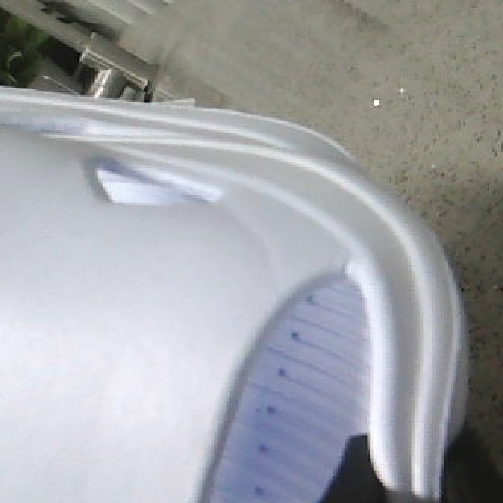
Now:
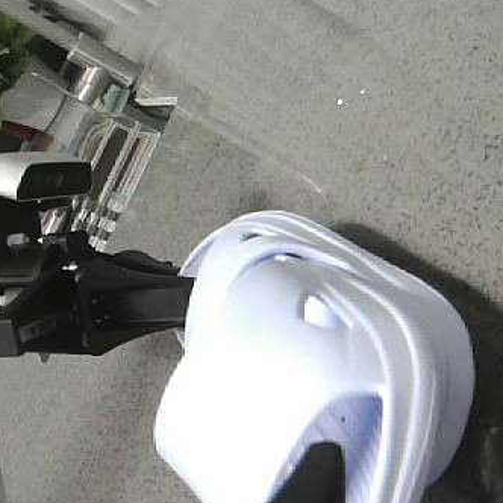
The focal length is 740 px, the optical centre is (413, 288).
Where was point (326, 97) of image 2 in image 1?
[360, 97]
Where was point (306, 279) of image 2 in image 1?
moved
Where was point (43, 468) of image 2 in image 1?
hidden
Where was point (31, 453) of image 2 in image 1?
hidden
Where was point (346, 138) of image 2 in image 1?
[385, 143]
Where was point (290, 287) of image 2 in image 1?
moved
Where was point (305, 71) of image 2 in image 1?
[334, 69]
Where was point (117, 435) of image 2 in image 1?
hidden
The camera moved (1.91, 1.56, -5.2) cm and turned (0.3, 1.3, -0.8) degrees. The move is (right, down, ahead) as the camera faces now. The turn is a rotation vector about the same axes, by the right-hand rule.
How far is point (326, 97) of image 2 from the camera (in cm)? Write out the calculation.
Match in image 1: (360, 97)
Lens distortion: small
With the camera's turn undone = (360, 97) rotated by (-0.3, -1.3, 0.8) degrees = (346, 100)
Parallax in x = 346 - 326 = 20 px
Pixels from centre = 346 - 413 = -67 px
Depth = (focal length * move right - pixels from centre * move ahead) / parallax = (740 * 1.91 - (-67) * (-5.2)) / 20 = (1413.4 - 348.4) / 20 = 1065 / 20 = 53.2 cm
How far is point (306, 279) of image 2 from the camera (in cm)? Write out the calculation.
Match in image 1: it moved, so can't triangulate
Estimated depth ≈ 28.3 cm
